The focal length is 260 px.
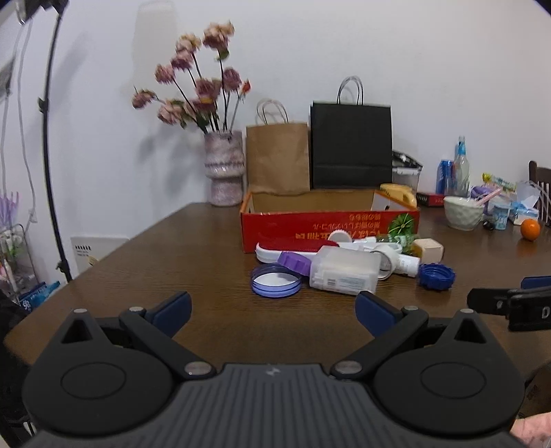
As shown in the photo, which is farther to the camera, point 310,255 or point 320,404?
point 310,255

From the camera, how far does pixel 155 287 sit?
1.084ft

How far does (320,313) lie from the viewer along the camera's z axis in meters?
0.28

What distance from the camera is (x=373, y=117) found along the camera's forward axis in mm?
700

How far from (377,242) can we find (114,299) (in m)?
0.42

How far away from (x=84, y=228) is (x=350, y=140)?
49.02 inches

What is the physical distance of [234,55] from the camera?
2.515ft

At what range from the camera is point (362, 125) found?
2.337ft

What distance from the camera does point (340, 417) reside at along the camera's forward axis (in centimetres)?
4.1

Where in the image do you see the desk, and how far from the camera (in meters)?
(193, 262), 0.414 meters

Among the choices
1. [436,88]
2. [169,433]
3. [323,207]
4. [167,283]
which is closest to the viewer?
[169,433]

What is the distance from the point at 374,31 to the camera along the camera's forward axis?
2.262ft

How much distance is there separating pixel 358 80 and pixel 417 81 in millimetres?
242

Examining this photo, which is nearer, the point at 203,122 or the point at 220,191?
the point at 203,122

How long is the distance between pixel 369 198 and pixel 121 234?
1.02m

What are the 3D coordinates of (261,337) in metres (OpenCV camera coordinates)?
(-0.013, 0.107, 0.241)

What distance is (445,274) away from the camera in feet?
0.97

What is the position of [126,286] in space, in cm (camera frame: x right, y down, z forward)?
(-22.0, 8.4, 33.1)
